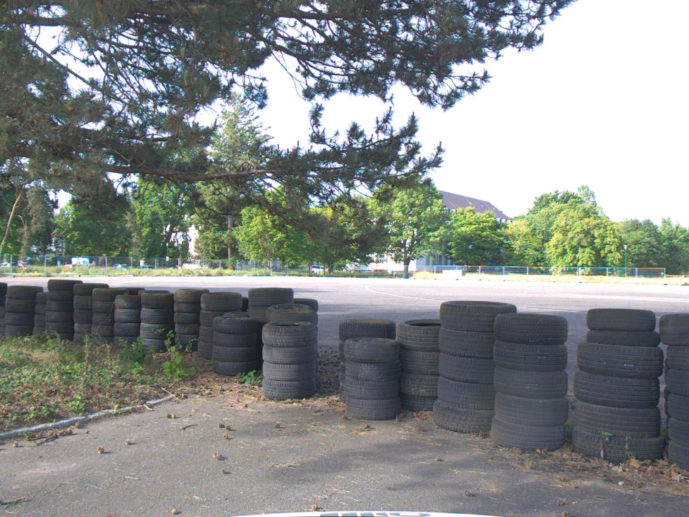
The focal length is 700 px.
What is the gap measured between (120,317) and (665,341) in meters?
8.98

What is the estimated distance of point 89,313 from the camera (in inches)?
494

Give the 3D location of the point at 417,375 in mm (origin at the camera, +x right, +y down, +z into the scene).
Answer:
(751, 1138, 7151)

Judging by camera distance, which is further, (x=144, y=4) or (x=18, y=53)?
(x=18, y=53)

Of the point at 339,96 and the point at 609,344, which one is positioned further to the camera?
the point at 339,96

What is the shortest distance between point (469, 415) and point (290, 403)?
88.3 inches

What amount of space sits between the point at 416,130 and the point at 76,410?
6813 mm

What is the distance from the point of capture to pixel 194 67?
3.87 m

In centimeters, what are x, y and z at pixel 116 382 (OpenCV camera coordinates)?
(-259, 135, 789)

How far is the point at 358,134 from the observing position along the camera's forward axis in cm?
1053

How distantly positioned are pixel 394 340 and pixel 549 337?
181 cm

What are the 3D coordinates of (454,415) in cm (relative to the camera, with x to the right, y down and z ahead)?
(103, 140, 654)

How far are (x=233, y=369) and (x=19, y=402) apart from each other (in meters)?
3.11

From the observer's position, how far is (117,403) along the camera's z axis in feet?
23.5

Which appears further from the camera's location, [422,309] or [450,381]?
[422,309]

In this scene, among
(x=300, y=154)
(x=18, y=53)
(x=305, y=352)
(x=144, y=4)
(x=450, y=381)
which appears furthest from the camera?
(x=300, y=154)

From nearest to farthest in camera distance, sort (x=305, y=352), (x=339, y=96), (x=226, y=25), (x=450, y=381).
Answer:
(x=226, y=25), (x=450, y=381), (x=305, y=352), (x=339, y=96)

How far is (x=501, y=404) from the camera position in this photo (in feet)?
20.3

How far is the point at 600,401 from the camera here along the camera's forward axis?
567 cm

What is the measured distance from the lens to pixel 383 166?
11.2 meters

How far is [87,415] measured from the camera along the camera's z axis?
21.8ft

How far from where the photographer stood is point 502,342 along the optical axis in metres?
6.19

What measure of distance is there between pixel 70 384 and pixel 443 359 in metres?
3.88
